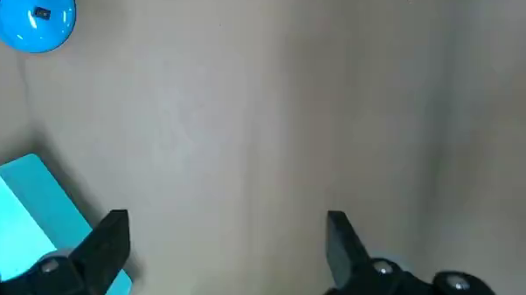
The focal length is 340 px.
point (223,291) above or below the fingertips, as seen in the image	Below.
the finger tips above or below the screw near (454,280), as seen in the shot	Above.
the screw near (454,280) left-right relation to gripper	Right.
